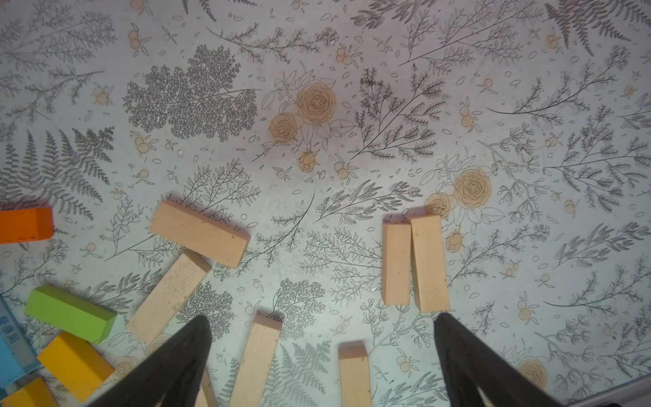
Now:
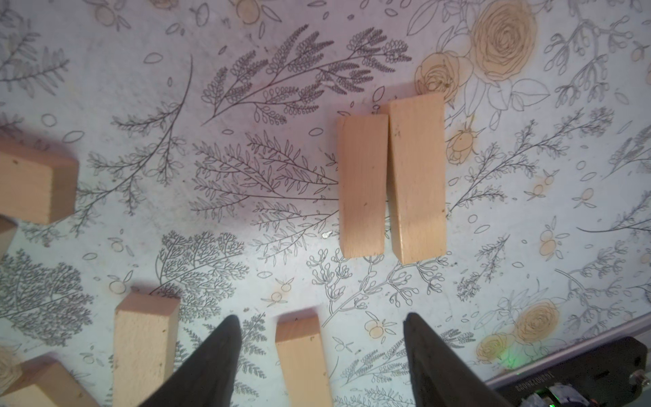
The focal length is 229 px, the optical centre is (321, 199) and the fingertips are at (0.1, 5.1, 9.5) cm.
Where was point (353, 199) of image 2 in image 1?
[391, 268]
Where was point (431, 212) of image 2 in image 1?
[438, 280]
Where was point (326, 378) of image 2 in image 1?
[369, 397]
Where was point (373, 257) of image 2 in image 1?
[402, 307]
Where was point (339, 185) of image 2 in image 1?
[383, 259]
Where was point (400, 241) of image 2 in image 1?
[419, 297]
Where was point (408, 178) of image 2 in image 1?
[423, 259]
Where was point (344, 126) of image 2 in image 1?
[386, 227]
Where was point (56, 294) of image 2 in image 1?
[216, 310]
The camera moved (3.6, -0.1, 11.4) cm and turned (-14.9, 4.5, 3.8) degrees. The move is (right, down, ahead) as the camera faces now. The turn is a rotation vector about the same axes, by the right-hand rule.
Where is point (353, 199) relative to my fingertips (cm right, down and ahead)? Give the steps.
Same point in image 1: (391, 268)
Lens distortion: small
Corrected for the turn = (391, 268) rotated by (14.9, -4.5, -3.8) degrees = (372, 202)
Shift in x = 372 - 353 = 19 px
Pixels from centre = 372 - 321 = 51 px
Depth = (focal length * move right - pixels from centre * move ahead) / shift = (229 * 3.6 - 51 * 11.4) / 19 = (824.4 - 581.4) / 19 = 243 / 19 = 12.8 cm
Right of the camera = (x - centre x) * depth / focal length = (353 - 321) * 12.8 / 229 = 1.8 cm
Down from the camera = (y - centre y) * depth / focal length = (199 - 199) * 12.8 / 229 = 0.0 cm
Offset = (right, down, depth) - fingertips = (1.8, 0.0, 12.8) - (0.1, 5.1, 9.5) = (1.7, -5.1, 3.3) cm
Would the fingertips close on that exact spot? no
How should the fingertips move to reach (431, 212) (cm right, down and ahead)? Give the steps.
Same point in image 1: (438, 280)
Lens distortion: small
Corrected for the turn = (438, 280) rotated by (14.9, -4.5, -3.8) degrees = (414, 209)
Shift in x = 414 - 431 = -17 px
Pixels from centre = 414 - 321 = 93 px
Depth = (focal length * move right - pixels from centre * move ahead) / shift = (229 * 3.6 - 93 * 11.4) / (-17) = (824.4 - 1060.2) / (-17) = -235.8 / (-17) = 13.9 cm
Right of the camera = (x - centre x) * depth / focal length = (431 - 321) * 13.9 / 229 = 6.7 cm
Down from the camera = (y - centre y) * depth / focal length = (212 - 199) * 13.9 / 229 = 0.8 cm
Offset = (right, down, depth) - fingertips = (6.7, 0.8, 13.9) - (0.1, 5.1, 9.5) = (6.6, -4.3, 4.4) cm
Would the fingertips close on that exact spot? no
